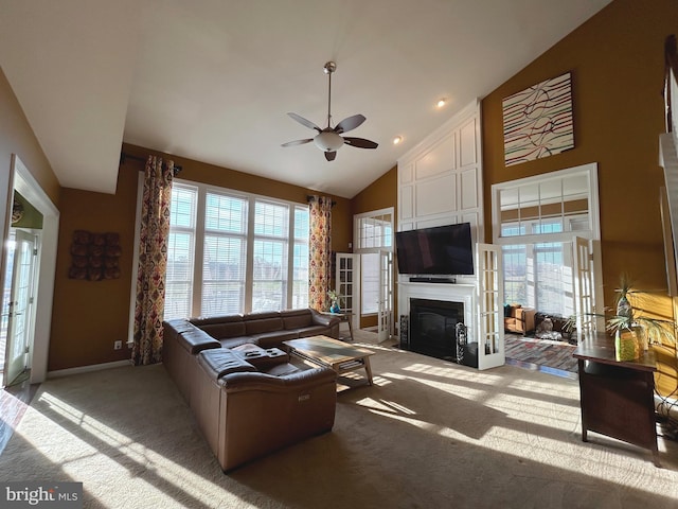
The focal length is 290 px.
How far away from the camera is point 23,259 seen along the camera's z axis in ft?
12.4

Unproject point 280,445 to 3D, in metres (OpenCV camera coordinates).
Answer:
(-0.48, 1.55, 2.38)

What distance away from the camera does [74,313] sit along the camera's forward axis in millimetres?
4109

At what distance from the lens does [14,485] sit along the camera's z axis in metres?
1.89

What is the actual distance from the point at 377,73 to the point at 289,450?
4577 mm

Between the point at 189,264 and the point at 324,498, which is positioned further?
the point at 189,264

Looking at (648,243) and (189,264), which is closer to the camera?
(648,243)

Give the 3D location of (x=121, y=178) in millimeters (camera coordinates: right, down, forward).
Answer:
(-3334, -1160, 4504)

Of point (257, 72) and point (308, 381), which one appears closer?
point (308, 381)

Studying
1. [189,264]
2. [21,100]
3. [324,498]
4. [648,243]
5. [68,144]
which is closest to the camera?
[324,498]

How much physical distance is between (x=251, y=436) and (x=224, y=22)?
3.96 meters

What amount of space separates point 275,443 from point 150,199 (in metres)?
4.02

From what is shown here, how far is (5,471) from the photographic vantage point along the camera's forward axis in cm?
210

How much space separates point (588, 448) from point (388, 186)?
17.6 ft

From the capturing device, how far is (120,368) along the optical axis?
4.25 m

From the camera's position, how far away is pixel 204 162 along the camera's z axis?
17.2 feet

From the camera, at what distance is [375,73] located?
4121 mm

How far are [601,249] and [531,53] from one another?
3.10m

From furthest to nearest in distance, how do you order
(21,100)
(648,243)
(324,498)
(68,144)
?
(648,243) → (68,144) → (21,100) → (324,498)

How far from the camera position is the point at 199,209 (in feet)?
16.9

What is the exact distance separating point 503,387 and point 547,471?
5.55ft

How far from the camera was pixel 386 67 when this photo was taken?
4059 millimetres

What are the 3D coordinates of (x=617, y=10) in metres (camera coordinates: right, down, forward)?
(3.65, -3.20, 3.86)
